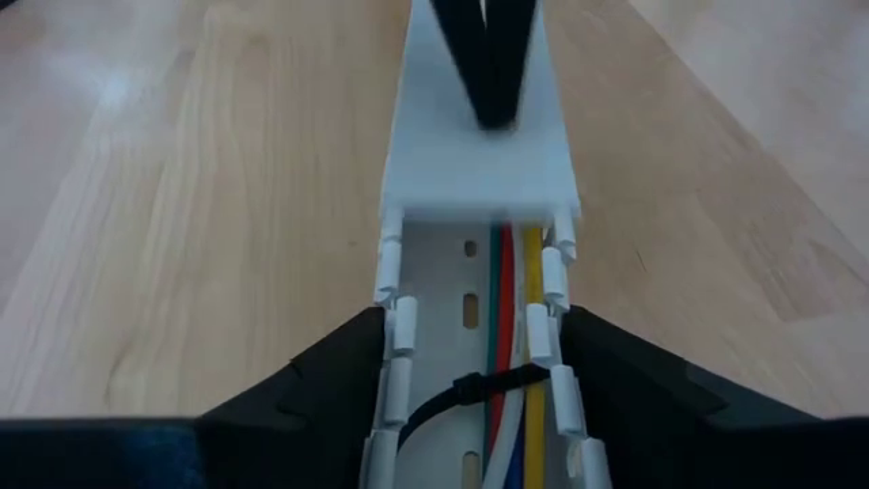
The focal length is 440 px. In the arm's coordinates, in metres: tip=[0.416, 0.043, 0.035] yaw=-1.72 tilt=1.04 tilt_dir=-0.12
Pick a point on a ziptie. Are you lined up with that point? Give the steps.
Ziptie: pixel (467, 391)
Where the gripper would land if it went straight down: (477, 364)
Gap right in the image ~ -0.003 m
Gap up in the image ~ -0.009 m
Image right, in the arm's axes = (cos(yaw), sin(yaw)) = (cos(-1.72), sin(-1.72)) = (-0.149, -0.989)
Image up, in the arm's axes = (-sin(yaw), cos(yaw)) = (0.989, -0.149)
Move = gap right * image right + gap up * image up = -0.003 * (-0.149, -0.989) + (-0.009) * (0.989, -0.149) = (-0.008, 0.004) m
Target = tip + move = (0.416, 0.043) + (-0.008, 0.004) = (0.408, 0.047) m
Distance to move = sqrt((-0.008)**2 + 0.004**2) = 0.009 m
Lined up (within 0.02 m)? 0.009 < 0.02, so yes
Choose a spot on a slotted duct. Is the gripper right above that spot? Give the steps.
Slotted duct: pixel (467, 294)
Where the gripper would land if it went straight down: (477, 364)
Gap right in the image ~ -0.001 m
Gap up in the image ~ 0.023 m
Image right, in the arm's axes = (cos(yaw), sin(yaw)) = (cos(-1.72), sin(-1.72)) = (-0.149, -0.989)
Image up, in the arm's axes = (-sin(yaw), cos(yaw)) = (0.989, -0.149)
Move = gap right * image right + gap up * image up = -0.001 * (-0.149, -0.989) + 0.023 * (0.989, -0.149) = (0.023, -0.002) m
Target = tip + move = (0.416, 0.043) + (0.023, -0.002) = (0.439, 0.041) m
Distance to move = sqrt(0.023**2 + (-0.002)**2) = 0.023 m
Lined up (within 0.02 m)? 0.023 >= 0.02, so no
